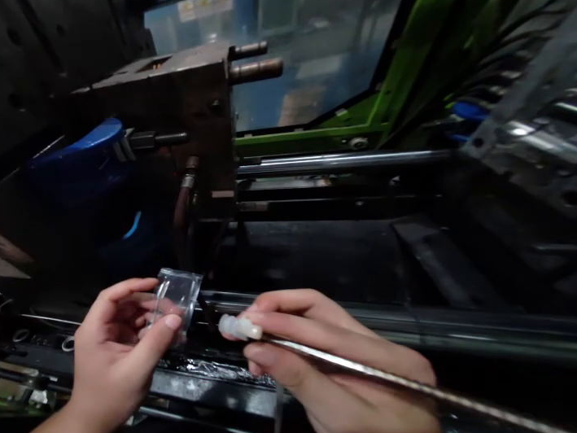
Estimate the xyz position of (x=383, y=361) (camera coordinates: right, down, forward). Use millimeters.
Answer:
(43, 100, 176)

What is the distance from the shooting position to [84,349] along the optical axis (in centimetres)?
15.6

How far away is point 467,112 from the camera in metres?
0.764

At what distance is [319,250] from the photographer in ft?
3.753

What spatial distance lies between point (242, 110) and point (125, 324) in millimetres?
2462

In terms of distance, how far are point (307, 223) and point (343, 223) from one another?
0.370ft

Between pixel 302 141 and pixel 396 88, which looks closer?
pixel 396 88

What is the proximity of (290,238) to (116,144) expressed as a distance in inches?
36.77

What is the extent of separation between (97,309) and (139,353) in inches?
2.11

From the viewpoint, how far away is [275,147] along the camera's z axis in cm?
122.4

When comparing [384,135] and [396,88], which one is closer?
[396,88]

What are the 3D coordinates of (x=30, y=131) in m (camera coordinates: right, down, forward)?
(-0.234, -0.114, 0.172)

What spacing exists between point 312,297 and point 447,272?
88.5 centimetres

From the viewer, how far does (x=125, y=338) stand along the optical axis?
0.198 m

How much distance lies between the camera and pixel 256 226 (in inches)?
43.40

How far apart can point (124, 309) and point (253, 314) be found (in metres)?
0.121

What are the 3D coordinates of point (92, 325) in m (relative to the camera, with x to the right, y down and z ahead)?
(-0.141, 0.117, 0.162)

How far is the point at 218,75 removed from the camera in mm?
287

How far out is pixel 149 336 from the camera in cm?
18.1

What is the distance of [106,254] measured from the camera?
1.101 ft
